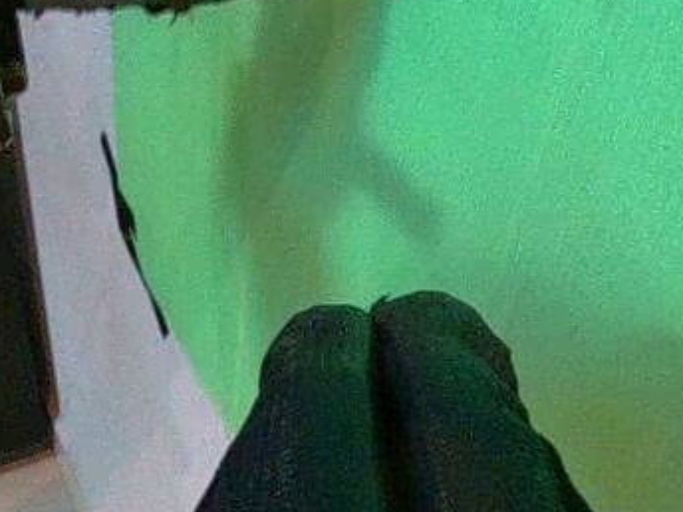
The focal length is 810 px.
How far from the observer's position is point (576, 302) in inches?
6.42

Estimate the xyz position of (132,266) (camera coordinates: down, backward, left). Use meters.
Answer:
(0.007, -0.464, 0.124)

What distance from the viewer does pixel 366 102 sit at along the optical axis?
21.0 centimetres

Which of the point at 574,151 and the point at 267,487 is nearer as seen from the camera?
the point at 267,487

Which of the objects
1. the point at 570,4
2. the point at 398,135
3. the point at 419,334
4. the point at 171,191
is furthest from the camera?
the point at 171,191

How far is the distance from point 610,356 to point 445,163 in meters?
0.058

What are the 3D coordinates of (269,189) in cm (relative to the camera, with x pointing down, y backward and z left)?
(-2.2, -27.0, 2.5)

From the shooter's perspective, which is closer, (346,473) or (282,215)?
(346,473)

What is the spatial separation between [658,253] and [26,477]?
0.906m

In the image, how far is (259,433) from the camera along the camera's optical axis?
0.233 ft

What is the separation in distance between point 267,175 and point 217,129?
4.0 centimetres

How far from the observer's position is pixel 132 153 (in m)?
0.401

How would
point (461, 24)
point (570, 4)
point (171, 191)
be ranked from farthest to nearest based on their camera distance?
1. point (171, 191)
2. point (461, 24)
3. point (570, 4)

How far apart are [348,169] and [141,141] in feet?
0.620

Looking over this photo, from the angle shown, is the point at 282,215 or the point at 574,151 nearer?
the point at 574,151

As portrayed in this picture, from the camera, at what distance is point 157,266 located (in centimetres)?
40.7

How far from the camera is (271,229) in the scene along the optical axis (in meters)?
0.277

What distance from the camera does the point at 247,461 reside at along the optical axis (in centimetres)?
6.8

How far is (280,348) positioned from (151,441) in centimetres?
46.8

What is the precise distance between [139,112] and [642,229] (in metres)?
0.282

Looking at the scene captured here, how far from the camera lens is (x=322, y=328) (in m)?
0.088

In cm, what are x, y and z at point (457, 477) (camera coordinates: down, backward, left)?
(1.8, -6.4, -0.9)

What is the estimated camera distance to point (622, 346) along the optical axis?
15.5cm
